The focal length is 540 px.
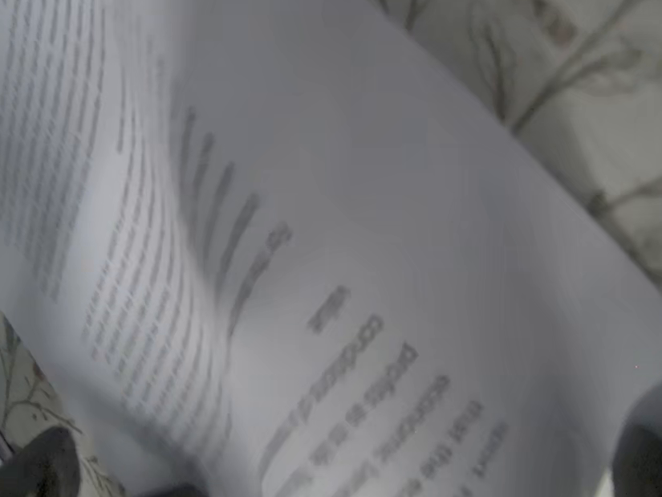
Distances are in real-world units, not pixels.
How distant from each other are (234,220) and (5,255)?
0.439 ft

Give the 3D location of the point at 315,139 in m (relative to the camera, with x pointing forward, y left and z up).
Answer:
(0.113, 0.003, 0.022)

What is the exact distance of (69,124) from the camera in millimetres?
165

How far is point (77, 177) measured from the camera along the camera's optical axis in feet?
0.567

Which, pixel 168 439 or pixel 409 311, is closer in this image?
pixel 409 311

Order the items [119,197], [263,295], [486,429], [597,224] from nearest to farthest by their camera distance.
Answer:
1. [597,224]
2. [486,429]
3. [263,295]
4. [119,197]

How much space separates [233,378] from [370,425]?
4.4 centimetres

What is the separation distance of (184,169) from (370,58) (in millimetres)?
63

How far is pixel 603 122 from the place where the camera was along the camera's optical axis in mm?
81

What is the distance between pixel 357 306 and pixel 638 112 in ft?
0.225

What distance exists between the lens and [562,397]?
0.103 m

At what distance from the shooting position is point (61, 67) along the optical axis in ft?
0.519

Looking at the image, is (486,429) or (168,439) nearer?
(486,429)

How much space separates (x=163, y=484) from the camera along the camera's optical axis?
0.206 m

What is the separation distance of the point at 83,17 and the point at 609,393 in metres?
0.151

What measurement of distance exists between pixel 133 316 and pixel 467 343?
0.371 feet

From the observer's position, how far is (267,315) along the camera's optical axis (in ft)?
0.465

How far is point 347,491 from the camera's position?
14.8cm

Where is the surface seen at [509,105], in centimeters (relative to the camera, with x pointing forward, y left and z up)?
(8.8, -3.0, 2.3)

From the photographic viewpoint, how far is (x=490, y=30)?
0.280 ft

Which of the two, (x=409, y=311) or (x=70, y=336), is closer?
(x=409, y=311)

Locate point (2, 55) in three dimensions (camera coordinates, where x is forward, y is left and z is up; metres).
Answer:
(0.174, 0.108, 0.060)

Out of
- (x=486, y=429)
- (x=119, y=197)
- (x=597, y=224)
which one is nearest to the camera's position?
(x=597, y=224)
